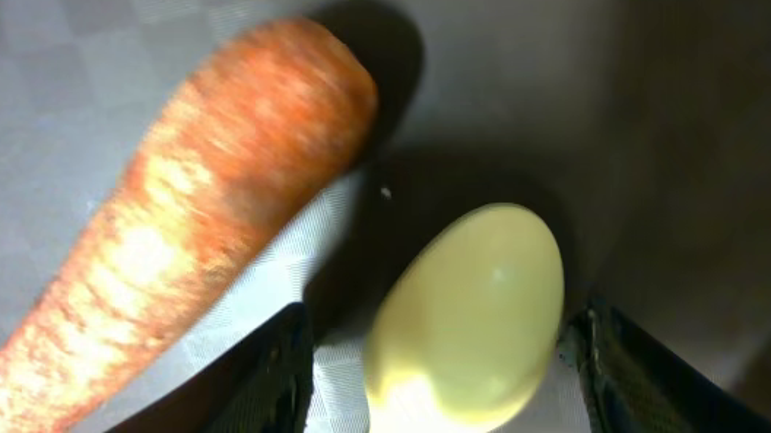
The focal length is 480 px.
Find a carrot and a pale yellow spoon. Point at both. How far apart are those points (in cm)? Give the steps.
Carrot: pixel (256, 136), depth ≈ 6.3 cm
Pale yellow spoon: pixel (460, 344), depth ≈ 8.8 cm
Gap in the image plane ≈ 4.7 cm
Depth gap = 8.8 − 6.3 = 2.5 cm
Total distance = √(gap in the image plane² + depth gap²) = √(4.7² + 2.5²) = 5.3 cm
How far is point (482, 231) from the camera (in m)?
0.088
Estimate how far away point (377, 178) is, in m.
0.090
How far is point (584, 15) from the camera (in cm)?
8.3
